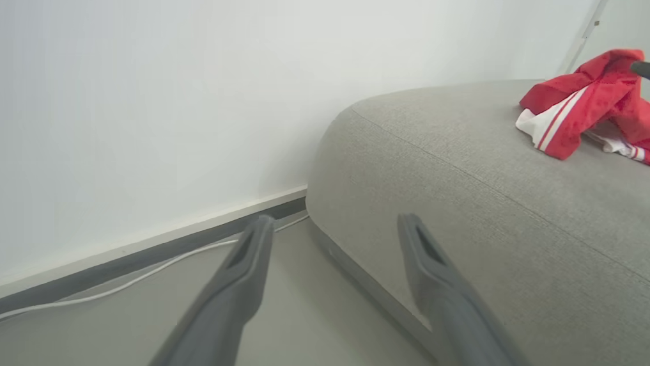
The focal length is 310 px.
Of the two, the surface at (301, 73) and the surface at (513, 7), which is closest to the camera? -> The surface at (301, 73).
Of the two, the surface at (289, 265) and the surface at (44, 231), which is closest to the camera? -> The surface at (44, 231).
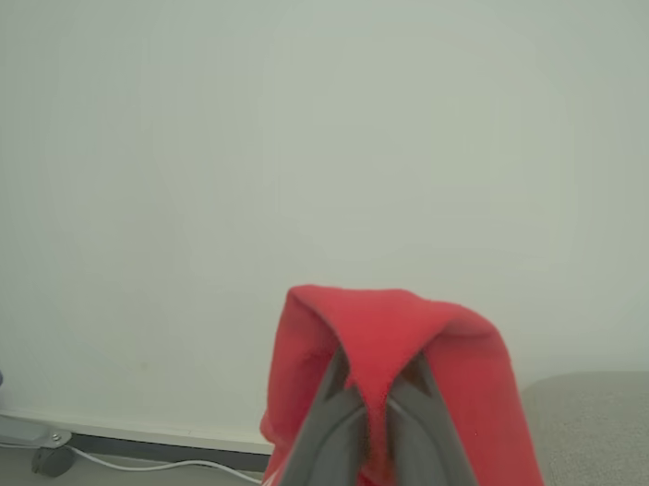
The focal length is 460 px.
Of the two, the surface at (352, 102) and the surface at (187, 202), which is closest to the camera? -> The surface at (352, 102).
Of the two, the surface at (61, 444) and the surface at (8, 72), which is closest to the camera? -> The surface at (8, 72).
